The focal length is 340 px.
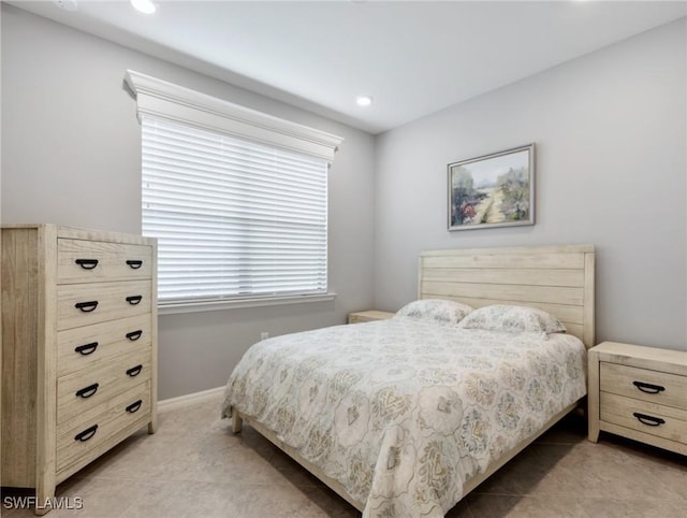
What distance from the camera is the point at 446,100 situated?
10.8ft

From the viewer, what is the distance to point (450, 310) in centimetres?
294

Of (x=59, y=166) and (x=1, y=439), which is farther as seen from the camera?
(x=59, y=166)

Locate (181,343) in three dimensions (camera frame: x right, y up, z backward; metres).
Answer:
(-1.31, -0.68, -2.72)

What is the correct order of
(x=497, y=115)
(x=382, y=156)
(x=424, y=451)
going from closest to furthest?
(x=424, y=451), (x=497, y=115), (x=382, y=156)

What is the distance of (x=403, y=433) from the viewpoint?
125 centimetres

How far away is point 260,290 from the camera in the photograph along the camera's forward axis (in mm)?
3182

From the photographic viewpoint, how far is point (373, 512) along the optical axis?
1170 mm

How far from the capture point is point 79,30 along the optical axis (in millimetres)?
2299

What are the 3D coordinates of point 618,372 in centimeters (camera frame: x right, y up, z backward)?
(171, -70, -209)

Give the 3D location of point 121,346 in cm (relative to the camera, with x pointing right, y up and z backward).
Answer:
(-133, -52, -201)

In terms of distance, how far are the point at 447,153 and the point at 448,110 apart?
0.44 metres

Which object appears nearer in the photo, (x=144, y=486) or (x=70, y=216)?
(x=144, y=486)

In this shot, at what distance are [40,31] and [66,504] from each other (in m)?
2.75

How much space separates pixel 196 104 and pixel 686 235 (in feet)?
11.9

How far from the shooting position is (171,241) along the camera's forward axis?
8.80ft

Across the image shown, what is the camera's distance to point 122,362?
201 cm

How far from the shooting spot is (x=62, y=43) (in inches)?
87.9

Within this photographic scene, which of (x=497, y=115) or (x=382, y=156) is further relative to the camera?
(x=382, y=156)

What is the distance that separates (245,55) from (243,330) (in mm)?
2278

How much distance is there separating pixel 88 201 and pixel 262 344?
1.57 metres

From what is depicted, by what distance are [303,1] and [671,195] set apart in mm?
2678

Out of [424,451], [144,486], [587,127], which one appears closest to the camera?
[424,451]
